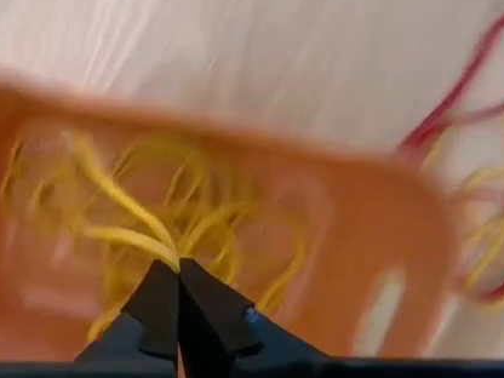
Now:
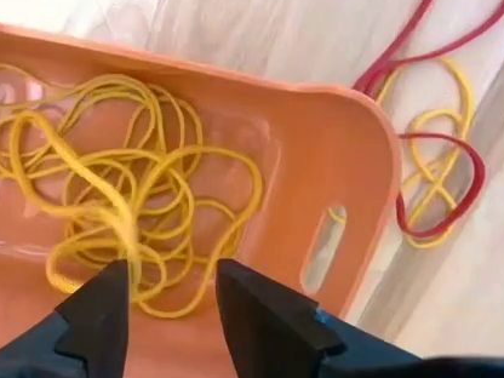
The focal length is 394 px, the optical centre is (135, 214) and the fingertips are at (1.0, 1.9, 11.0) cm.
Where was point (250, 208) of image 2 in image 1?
[295, 266]
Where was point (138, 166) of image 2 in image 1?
[181, 221]
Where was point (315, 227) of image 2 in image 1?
[368, 288]
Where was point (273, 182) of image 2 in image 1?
[319, 242]
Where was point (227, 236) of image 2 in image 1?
[272, 291]
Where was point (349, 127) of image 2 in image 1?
[394, 195]
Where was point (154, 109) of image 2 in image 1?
[198, 169]
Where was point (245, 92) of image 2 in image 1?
[291, 155]
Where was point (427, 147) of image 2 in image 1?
[485, 208]
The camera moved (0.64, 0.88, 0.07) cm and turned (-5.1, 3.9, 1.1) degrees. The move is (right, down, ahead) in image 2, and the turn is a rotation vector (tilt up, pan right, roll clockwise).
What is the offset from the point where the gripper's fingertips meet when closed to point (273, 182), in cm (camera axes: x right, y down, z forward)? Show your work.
Match in image 1: (319, 242)
Lens distortion: small
Without the rotation = (319, 242) rotated by (5.1, -3.9, -1.1) degrees = (287, 203)
Disparity in y = 203 - 182 = 21 px
Pixels from centre = 203 - 214 = -11 px
Depth = (focal length * move down - pixels from centre * move ahead) / disparity = (394 * 0.88 - (-11) * 0.07) / 21 = (346.72 - (-0.77)) / 21 = 347.49 / 21 = 16.5 cm
Right of the camera = (x - centre x) * depth / focal length = (273 - 135) * 16.5 / 394 = 5.8 cm
Down from the camera = (y - centre y) * depth / focal length = (182 - 214) * 16.5 / 394 = -1.3 cm
From the fingertips = (right, down, depth) - fingertips = (5.8, -1.3, 16.5) - (1.0, 1.9, 11.0) = (4.8, -3.2, 5.5) cm
Between the fingers? no
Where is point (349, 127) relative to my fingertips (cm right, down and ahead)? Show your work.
Match in image 1: (394, 195)
Lens distortion: small
Without the rotation = (394, 195) rotated by (5.1, -3.9, -1.1) degrees = (358, 157)
Disparity in y = 157 - 127 = 30 px
Pixels from centre = 157 - 214 = -57 px
Depth = (focal length * move down - pixels from centre * move ahead) / disparity = (394 * 0.88 - (-57) * 0.07) / 30 = (346.72 - (-3.99)) / 30 = 350.71 / 30 = 11.7 cm
Right of the camera = (x - centre x) * depth / focal length = (349 - 135) * 11.7 / 394 = 6.4 cm
Down from the camera = (y - centre y) * depth / focal length = (127 - 214) * 11.7 / 394 = -2.6 cm
From the fingertips = (right, down, depth) - fingertips = (6.4, -2.6, 11.7) - (1.0, 1.9, 11.0) = (5.4, -4.5, 0.7) cm
Between the fingers? no
